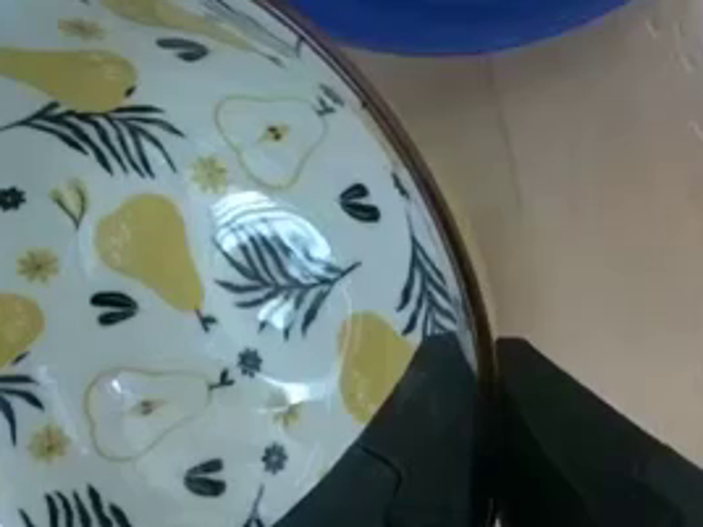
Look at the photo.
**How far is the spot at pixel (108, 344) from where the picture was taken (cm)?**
About 16 centimeters.

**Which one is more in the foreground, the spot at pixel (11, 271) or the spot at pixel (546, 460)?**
The spot at pixel (546, 460).

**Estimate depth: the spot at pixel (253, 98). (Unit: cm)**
About 14 centimeters.

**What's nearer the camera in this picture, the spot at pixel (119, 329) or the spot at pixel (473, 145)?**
The spot at pixel (119, 329).

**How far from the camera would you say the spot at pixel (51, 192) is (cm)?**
About 15 centimeters.

